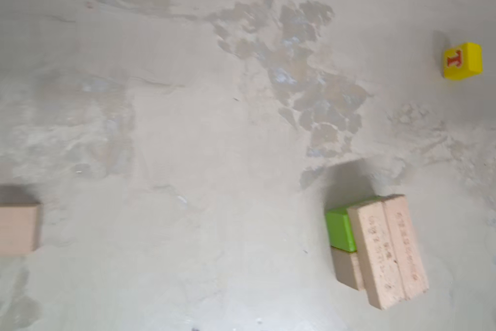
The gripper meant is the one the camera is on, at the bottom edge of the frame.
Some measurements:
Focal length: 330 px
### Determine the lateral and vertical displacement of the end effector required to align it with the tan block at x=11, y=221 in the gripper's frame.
14.2 cm left; 5.9 cm down.

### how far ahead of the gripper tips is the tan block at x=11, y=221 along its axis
Approx. 11.1 cm.

